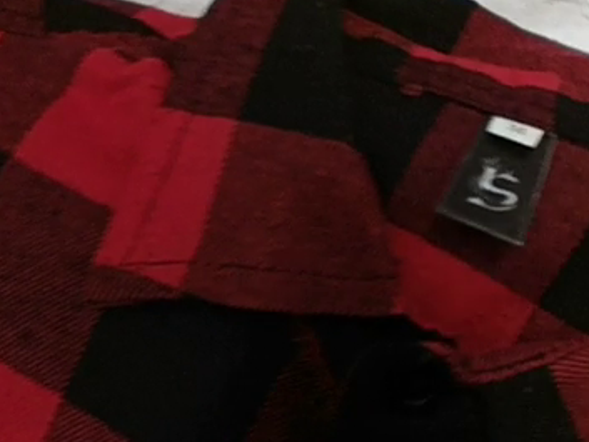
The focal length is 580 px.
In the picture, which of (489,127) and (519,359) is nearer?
(519,359)

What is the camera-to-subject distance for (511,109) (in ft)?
0.399

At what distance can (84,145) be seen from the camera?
11.6cm

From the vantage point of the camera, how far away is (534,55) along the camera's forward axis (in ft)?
0.429

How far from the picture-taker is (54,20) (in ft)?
0.459

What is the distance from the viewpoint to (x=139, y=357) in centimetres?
10.1

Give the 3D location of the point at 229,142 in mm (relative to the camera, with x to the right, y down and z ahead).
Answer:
(-13, -16, 113)

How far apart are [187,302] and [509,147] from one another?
0.238 feet

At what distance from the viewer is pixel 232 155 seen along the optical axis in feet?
0.367

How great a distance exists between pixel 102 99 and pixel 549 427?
113 mm

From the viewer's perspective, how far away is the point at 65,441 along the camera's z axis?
96mm

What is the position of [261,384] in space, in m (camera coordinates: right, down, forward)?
(-0.006, 0.031, 0.105)

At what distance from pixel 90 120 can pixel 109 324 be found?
0.147 feet

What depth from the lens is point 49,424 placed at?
97 millimetres

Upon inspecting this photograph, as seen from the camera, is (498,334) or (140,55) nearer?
(498,334)

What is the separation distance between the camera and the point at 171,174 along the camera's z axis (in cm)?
11.1

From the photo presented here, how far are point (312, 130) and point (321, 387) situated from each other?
0.163ft

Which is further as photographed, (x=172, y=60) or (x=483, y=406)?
(x=172, y=60)

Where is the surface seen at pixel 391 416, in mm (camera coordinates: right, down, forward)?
(18, 36, 101)

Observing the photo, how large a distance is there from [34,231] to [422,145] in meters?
0.081

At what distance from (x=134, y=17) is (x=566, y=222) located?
118 mm
